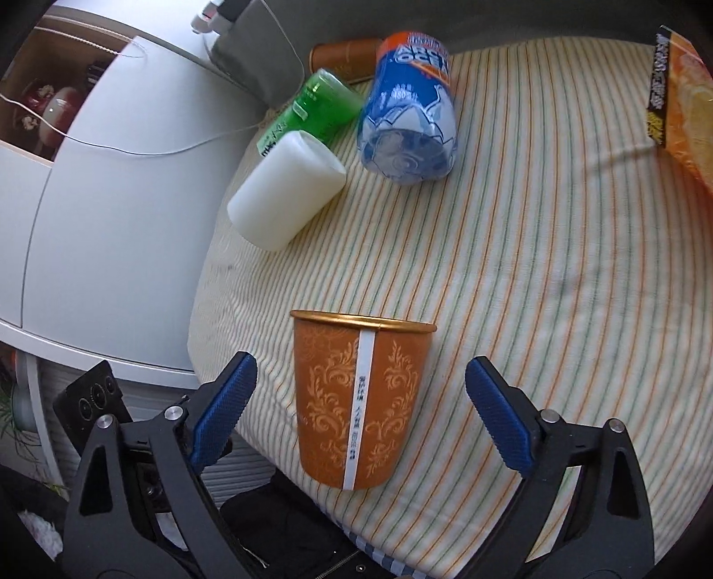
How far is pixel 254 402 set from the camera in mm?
236

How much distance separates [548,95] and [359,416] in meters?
0.233

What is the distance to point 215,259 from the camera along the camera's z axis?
39.9 cm

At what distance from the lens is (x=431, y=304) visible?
0.154 metres

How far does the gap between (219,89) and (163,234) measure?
32.0 centimetres

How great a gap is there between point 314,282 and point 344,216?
6.0 cm

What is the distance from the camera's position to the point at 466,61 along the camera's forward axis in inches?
7.04

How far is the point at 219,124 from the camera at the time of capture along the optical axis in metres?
0.439

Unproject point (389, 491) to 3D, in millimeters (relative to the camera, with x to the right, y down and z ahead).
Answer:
(20, 128, 131)

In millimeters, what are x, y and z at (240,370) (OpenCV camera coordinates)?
(-44, 34, 94)

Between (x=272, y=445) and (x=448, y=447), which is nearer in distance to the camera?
(x=448, y=447)

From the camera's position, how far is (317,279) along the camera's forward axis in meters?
0.222

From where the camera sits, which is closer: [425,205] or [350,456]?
[350,456]

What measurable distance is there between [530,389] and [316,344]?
4.03 inches

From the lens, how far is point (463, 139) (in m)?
0.167

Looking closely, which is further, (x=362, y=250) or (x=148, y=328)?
(x=148, y=328)

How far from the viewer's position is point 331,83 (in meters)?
0.211

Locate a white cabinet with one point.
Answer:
[112, 223]
